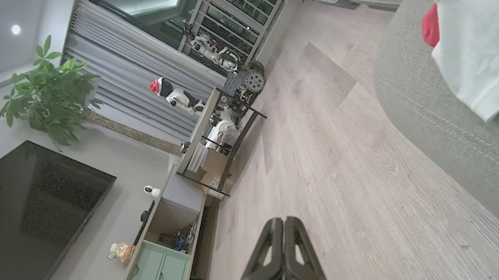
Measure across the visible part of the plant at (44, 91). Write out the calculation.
Actual size ≈ 71.7 cm
Opposite edges: (20, 73), (83, 120)
Size in the image = √((83 - 20)² + (120 - 73)²) = 79 px
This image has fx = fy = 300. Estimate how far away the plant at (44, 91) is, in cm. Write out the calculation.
Depth = focal length × actual size / size in the image = 300 × 71.7 / 79 = 272.3 cm
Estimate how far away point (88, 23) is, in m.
3.327
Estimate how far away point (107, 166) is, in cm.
268.5
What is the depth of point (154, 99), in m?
3.622
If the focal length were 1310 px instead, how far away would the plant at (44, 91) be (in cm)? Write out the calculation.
Depth = focal length × actual size / size in the image = 1310 × 71.7 / 79 = 1188.9 cm
